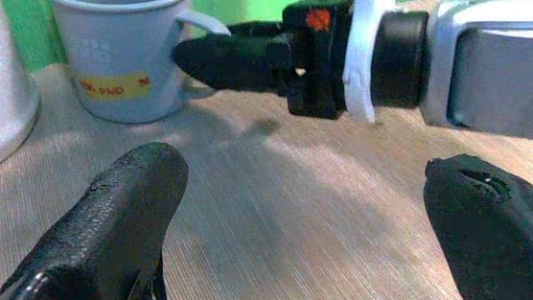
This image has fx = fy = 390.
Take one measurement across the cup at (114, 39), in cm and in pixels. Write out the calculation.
Real span ≈ 7.9 cm
Opposite edges: (67, 56), (197, 11)
Apparent span = √((197 - 67)² + (56 - 11)²) = 138 px
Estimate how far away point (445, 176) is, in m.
0.09
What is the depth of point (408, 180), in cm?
23.6
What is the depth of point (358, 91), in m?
0.18
